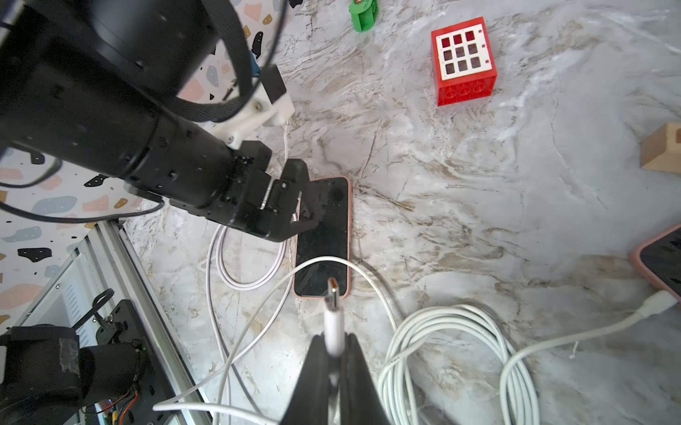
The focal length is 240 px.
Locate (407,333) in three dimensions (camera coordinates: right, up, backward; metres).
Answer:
(0.070, -0.112, -0.233)

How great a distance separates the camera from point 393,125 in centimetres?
33.6

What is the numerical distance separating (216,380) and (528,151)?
0.455m

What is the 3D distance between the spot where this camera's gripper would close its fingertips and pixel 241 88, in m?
0.133

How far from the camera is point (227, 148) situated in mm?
195

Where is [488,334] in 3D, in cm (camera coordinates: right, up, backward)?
(14.1, -10.6, -21.9)

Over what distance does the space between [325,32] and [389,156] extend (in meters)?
0.296

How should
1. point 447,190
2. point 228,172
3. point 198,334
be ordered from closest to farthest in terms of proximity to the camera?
point 228,172, point 447,190, point 198,334

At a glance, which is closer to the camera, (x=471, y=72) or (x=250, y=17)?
(x=471, y=72)

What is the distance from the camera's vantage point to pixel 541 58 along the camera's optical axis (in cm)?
29.9

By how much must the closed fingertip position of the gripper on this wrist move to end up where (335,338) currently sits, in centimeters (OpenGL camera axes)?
(-0.1, 1.2, 1.7)

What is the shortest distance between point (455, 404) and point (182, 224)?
1.471 ft

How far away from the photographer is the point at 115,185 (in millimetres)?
491

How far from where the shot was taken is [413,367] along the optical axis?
238mm

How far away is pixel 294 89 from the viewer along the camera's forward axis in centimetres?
43.0

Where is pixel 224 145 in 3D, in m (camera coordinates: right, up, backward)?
(-0.091, 0.050, -0.195)

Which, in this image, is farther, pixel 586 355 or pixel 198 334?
pixel 198 334

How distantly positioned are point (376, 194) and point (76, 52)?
270 mm

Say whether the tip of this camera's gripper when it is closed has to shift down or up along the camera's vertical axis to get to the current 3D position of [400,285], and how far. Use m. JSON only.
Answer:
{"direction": "down", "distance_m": 0.027}

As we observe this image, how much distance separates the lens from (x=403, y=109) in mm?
340

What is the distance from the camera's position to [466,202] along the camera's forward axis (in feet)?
0.894

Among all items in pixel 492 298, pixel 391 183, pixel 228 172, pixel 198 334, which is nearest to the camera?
pixel 228 172

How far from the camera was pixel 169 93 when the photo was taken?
134mm

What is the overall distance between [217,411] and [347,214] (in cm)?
25.7

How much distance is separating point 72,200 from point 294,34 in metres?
0.526

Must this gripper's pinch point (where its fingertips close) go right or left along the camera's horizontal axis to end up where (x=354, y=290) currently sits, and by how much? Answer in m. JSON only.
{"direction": "right", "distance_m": 0.022}

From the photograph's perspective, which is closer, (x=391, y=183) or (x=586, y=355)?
(x=586, y=355)
